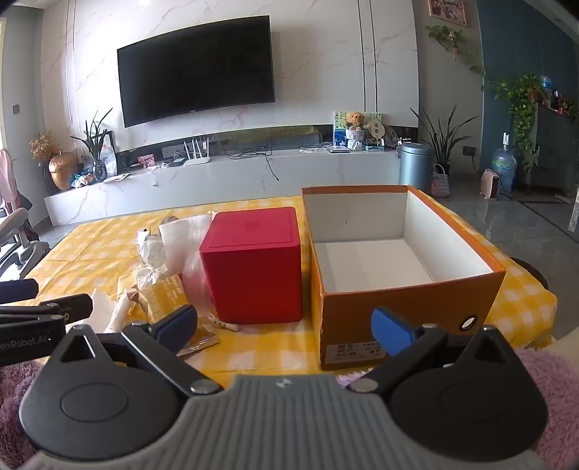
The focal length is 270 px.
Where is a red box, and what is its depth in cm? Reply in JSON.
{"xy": [250, 252], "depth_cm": 29.7}
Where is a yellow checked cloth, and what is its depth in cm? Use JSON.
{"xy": [99, 252], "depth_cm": 54.9}
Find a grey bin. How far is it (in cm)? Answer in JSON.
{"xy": [417, 157], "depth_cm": 157.3}
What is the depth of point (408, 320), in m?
0.24
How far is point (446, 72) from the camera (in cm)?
164.3
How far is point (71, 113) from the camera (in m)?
1.61
